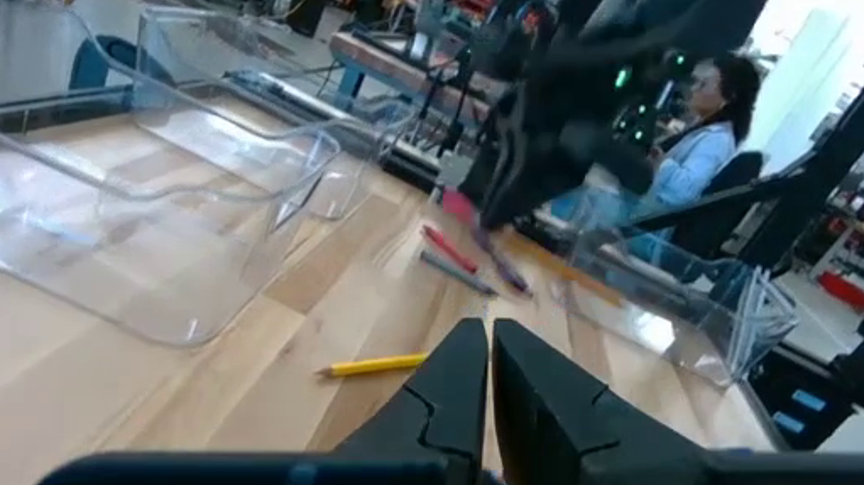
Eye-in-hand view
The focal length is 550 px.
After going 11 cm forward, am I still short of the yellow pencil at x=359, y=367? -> yes
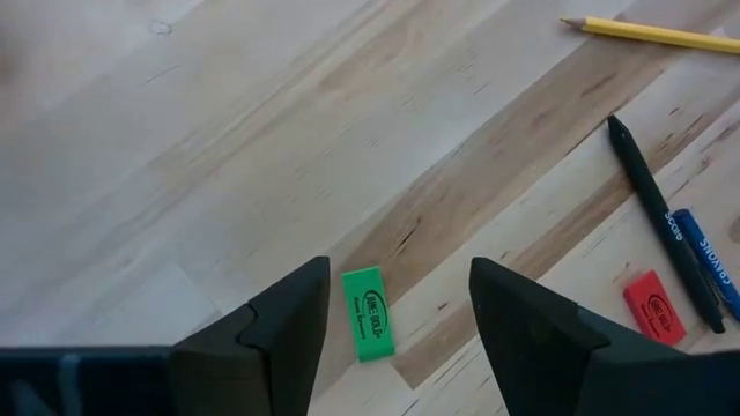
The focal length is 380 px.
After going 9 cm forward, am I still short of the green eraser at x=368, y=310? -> no
